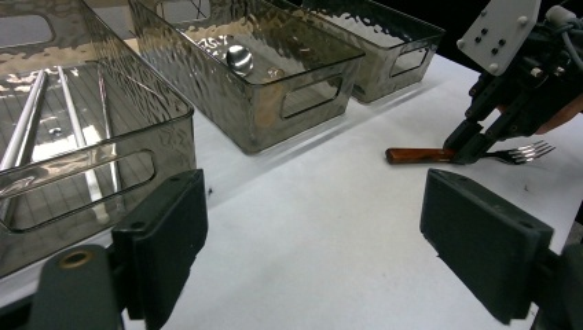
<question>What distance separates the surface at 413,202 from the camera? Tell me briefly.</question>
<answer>About 10.8 inches.</answer>
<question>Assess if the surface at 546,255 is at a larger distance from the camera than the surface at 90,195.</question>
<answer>no</answer>
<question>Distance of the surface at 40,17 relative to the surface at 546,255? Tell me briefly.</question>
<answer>Close to 17.7 inches.</answer>
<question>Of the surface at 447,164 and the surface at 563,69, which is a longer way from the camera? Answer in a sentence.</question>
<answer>The surface at 447,164, it's more distant.</answer>
